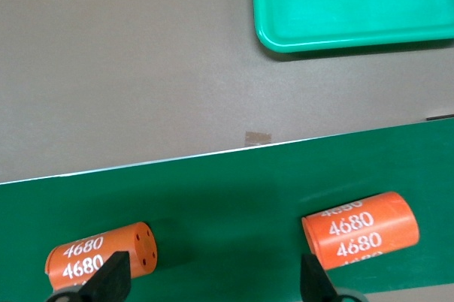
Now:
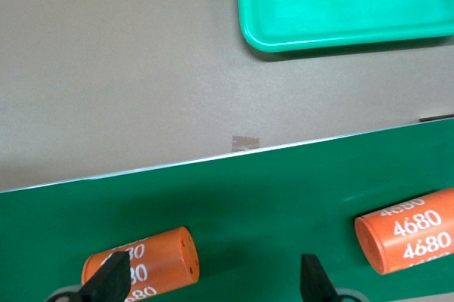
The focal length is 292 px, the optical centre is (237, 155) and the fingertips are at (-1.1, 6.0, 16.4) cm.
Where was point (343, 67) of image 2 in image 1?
[353, 68]
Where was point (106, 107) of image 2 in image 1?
[127, 103]
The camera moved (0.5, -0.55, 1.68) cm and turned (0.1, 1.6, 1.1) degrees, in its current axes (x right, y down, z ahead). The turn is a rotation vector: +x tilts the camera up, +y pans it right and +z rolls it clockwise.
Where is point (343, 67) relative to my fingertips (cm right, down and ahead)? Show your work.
Match in image 1: (353, 68)
Lens distortion: small
Without the rotation = (353, 68) rotated by (-0.1, -1.6, -1.1) degrees = (342, 67)
Shift in x = 342 - 343 = -1 px, too small to triangulate
Estimated depth: about 30.8 cm
Right of the camera = (x - centre x) * depth / focal length = (343 - 237) * 30.8 / 292 = 11.2 cm
Down from the camera = (y - centre y) * depth / focal length = (67 - 155) * 30.8 / 292 = -9.3 cm
From the fingertips = (right, down, depth) - fingertips = (11.2, -9.3, 30.8) - (-1.1, 6.0, 16.4) = (12.3, -15.3, 14.4) cm
Between the fingers? no
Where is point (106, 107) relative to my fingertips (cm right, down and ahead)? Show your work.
Match in image 1: (127, 103)
Lens distortion: small
Without the rotation = (127, 103) rotated by (-0.1, -1.6, -1.1) degrees = (117, 105)
Shift in x = 117 - 106 = 11 px
Pixels from centre = 117 - 237 = -120 px
Depth = (focal length * move right - pixels from centre * move ahead) / shift = (292 * 0.5 - (-120) * 1.68) / 11 = (146 - (-201.6)) / 11 = 347.6 / 11 = 31.6 cm
Right of the camera = (x - centre x) * depth / focal length = (106 - 237) * 31.6 / 292 = -14.2 cm
Down from the camera = (y - centre y) * depth / focal length = (107 - 155) * 31.6 / 292 = -5.2 cm
From the fingertips = (right, down, depth) - fingertips = (-14.2, -5.2, 31.6) - (-1.1, 6.0, 16.4) = (-13.1, -11.2, 15.2) cm
Between the fingers? no
